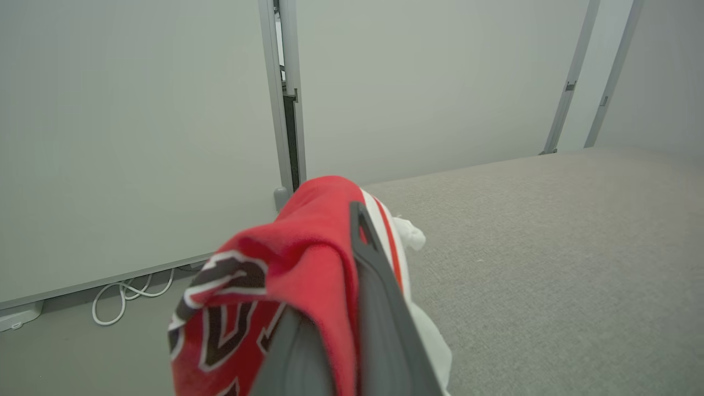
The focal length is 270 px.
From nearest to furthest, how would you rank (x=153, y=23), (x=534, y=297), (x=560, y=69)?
(x=534, y=297) → (x=153, y=23) → (x=560, y=69)

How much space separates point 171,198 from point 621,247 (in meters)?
0.848

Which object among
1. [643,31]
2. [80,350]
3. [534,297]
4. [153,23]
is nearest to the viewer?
[534,297]

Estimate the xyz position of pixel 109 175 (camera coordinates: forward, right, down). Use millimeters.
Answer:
(578, -538, -45)

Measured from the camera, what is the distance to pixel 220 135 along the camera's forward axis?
25.09 inches

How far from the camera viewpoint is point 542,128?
1.089m

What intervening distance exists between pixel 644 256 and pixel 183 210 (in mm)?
864

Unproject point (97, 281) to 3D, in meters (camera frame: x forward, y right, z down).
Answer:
(0.664, -0.654, 0.223)

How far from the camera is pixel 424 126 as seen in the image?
858 millimetres

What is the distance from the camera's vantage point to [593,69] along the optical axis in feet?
3.098

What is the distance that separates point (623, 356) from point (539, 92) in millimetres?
1065

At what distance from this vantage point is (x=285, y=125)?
691 mm

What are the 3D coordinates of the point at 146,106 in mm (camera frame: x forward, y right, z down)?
(554, -433, -188)

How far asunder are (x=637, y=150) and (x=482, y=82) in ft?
1.493

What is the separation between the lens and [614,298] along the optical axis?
0.818 ft

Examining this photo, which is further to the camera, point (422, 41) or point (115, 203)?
point (422, 41)

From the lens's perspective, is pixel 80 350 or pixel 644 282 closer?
pixel 644 282

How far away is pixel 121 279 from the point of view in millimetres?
687

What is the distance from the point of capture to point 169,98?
22.21 inches

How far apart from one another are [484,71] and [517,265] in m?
0.770

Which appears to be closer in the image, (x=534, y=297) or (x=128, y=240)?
(x=534, y=297)

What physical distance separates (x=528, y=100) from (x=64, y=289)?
5.068 ft

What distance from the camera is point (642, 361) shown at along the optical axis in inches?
7.67
